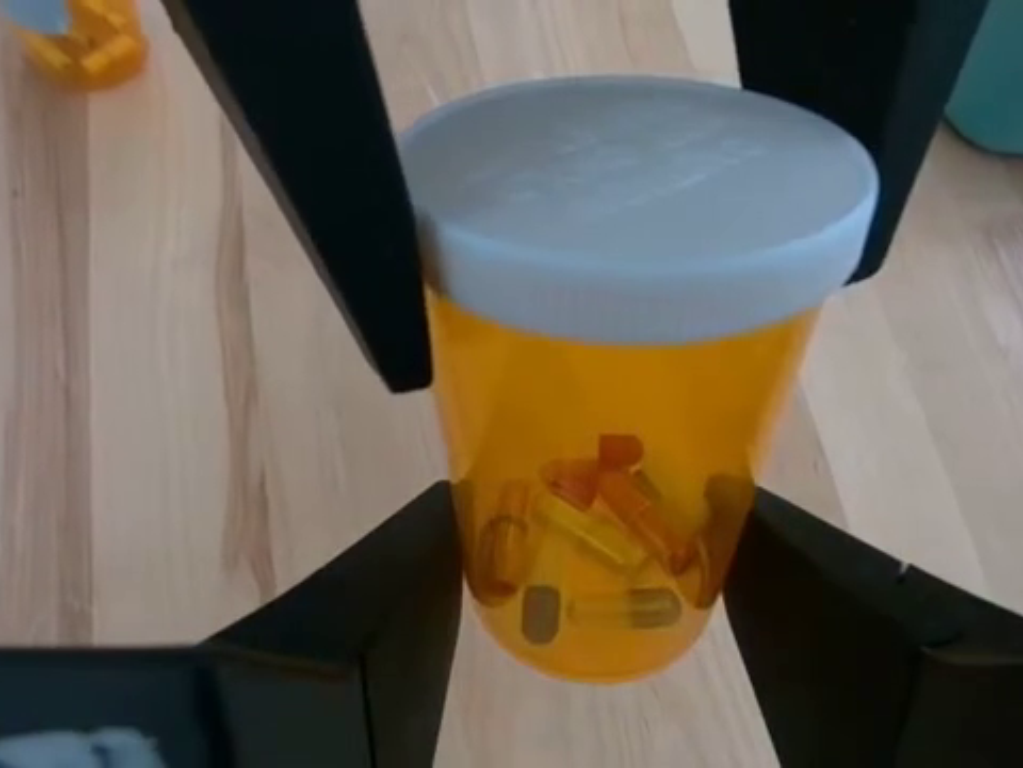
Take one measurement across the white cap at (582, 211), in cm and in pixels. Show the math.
Physical size ≈ 3.6 cm
Edges: (418, 211), (872, 211)
Size in pixels = 872 − 418 = 454 px
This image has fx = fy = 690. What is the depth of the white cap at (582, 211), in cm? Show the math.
Distance = focal length × physical size / size in pixels = 690 × 3.6 / 454 = 5.5 cm
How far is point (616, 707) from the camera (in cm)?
20.2
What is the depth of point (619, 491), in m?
0.069
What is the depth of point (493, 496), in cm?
7.5
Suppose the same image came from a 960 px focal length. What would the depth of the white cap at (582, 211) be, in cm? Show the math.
Distance = focal length × physical size / size in pixels = 960 × 3.6 / 454 = 7.6 cm
